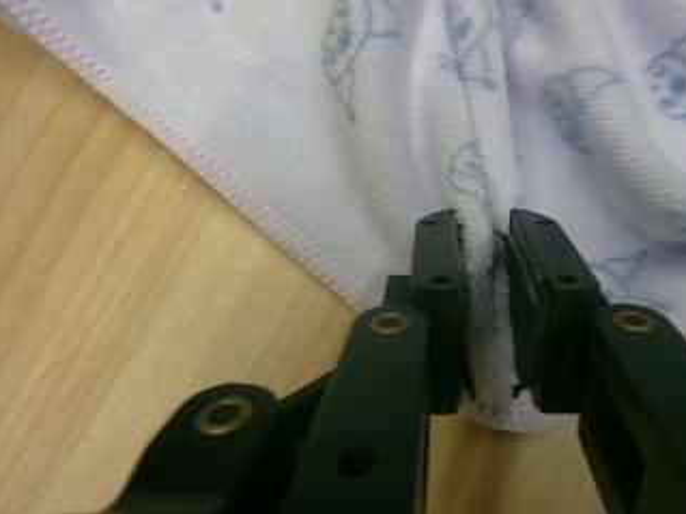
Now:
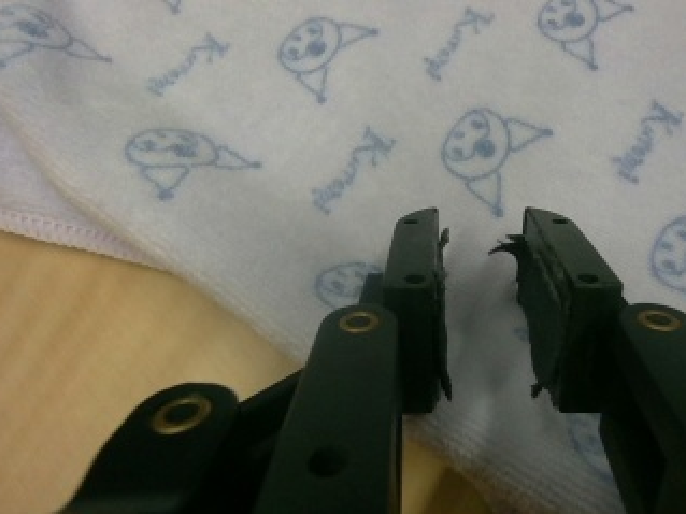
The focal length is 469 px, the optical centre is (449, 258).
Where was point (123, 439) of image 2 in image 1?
on the gripper
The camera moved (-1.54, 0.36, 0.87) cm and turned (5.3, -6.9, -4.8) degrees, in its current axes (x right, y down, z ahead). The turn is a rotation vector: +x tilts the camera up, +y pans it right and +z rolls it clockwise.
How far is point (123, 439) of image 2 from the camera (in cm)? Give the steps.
Match in image 1: it moves with the camera, so can't triangulate
Depth ≈ 5.6 cm
